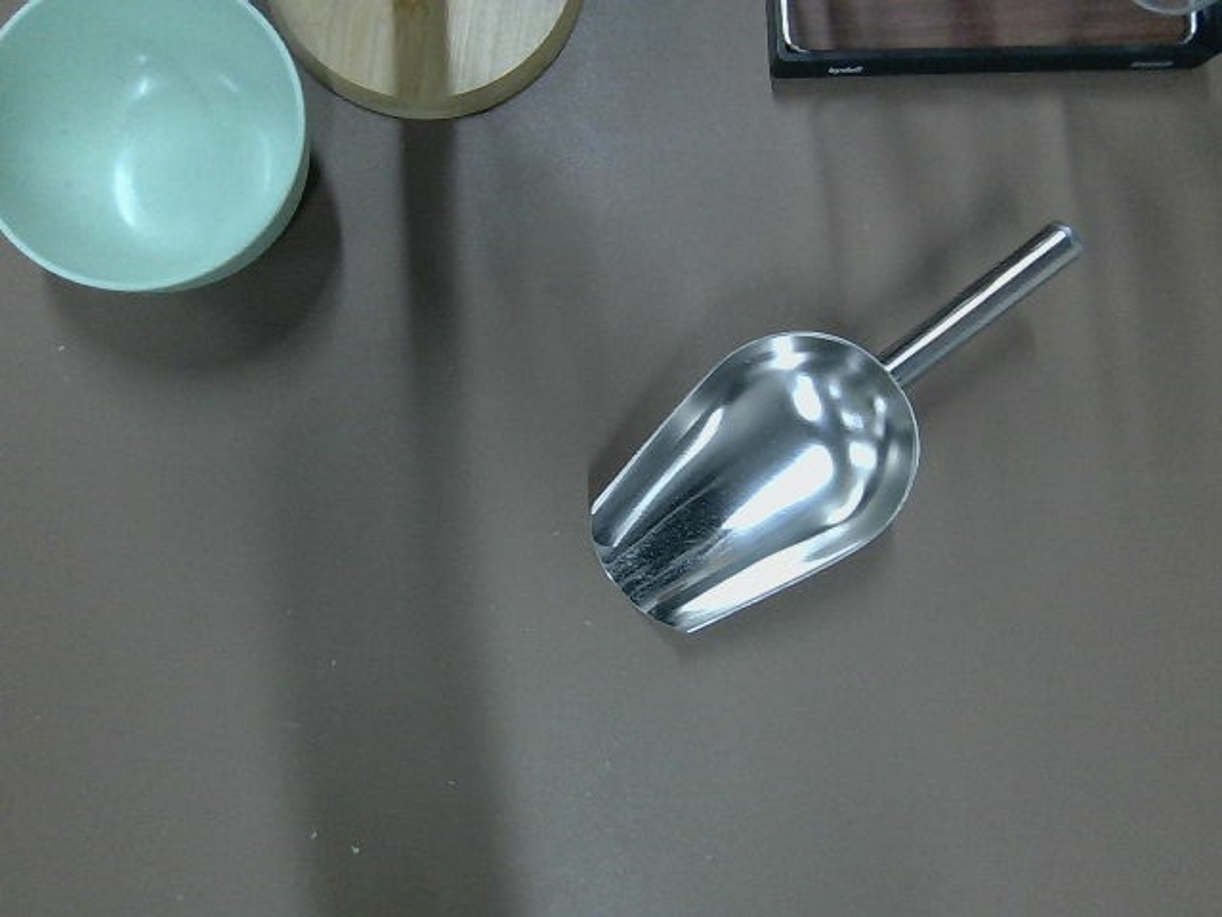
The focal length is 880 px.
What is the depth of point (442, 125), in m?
0.416
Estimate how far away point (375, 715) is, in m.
0.400
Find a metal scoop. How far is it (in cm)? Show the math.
Location: (778, 469)
Endpoints: (805, 333), (894, 512)
Apparent span = √((894 − 805)² + (512 − 333)²) = 200 px
True span ≈ 8.5 cm
Distance = focal length × true span ÷ apparent span = 880 × 8.5 ÷ 200 = 37.4 cm
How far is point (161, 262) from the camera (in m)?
0.395
